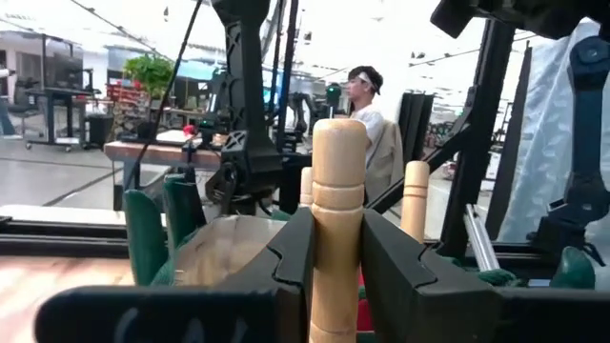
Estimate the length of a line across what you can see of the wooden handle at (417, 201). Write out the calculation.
Real size ≈ 1.7 cm
Opposite edges: (402, 200), (426, 202)
Size in pixels = √((426 - 402)² + (202 - 200)²) = 24 px
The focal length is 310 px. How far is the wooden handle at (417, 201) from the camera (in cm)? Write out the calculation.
Distance = focal length × real size / size in pixels = 310 × 1.7 / 24 = 22.0 cm
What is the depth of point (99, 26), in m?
3.799
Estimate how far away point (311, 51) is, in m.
3.874
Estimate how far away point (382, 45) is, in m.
3.710
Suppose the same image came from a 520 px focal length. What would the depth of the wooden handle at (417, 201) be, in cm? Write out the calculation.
Distance = focal length × real size / size in pixels = 520 × 1.7 / 24 = 36.8 cm
